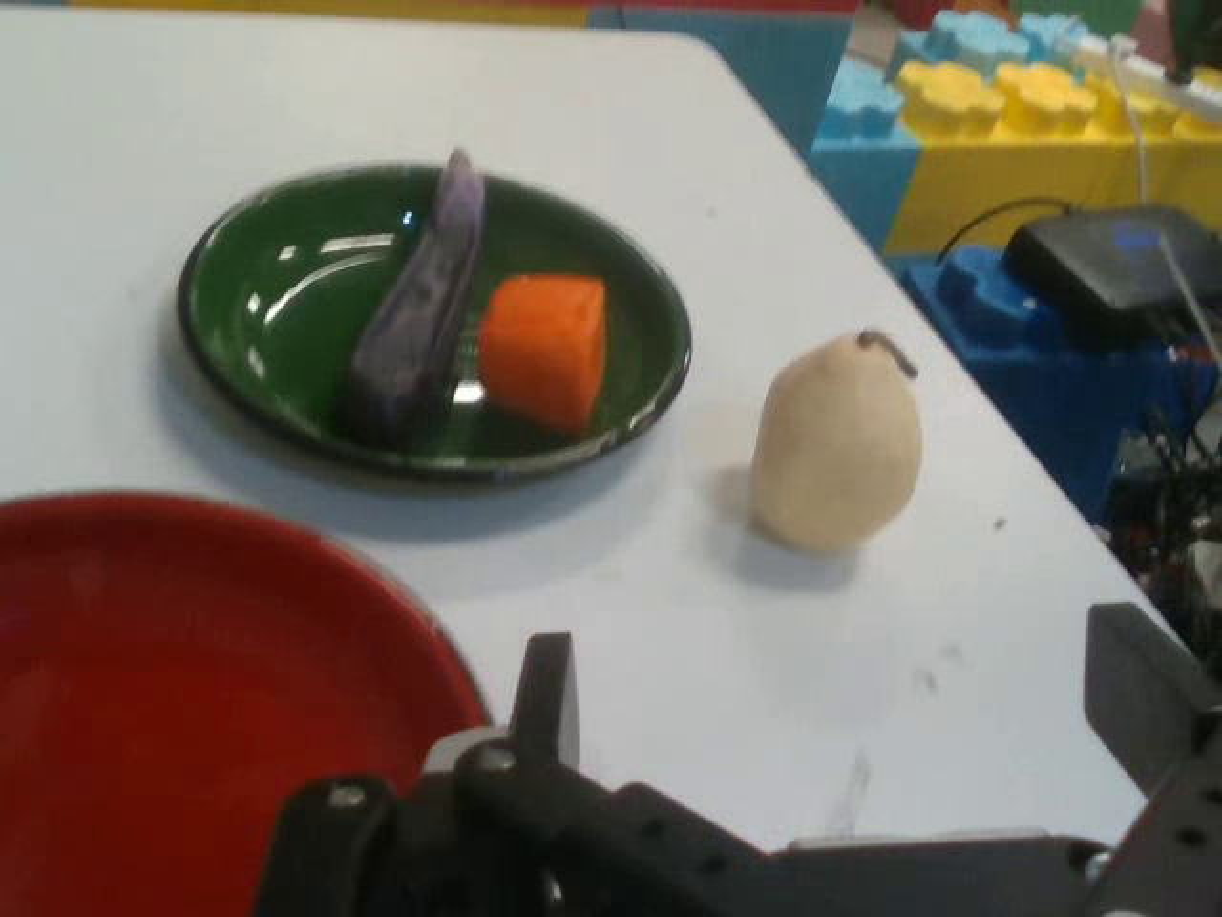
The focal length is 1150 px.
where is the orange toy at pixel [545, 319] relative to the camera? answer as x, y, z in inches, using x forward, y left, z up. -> (18.8, 1.1, 2.2)
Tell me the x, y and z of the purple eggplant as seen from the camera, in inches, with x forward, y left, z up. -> (18.2, 3.4, 1.3)
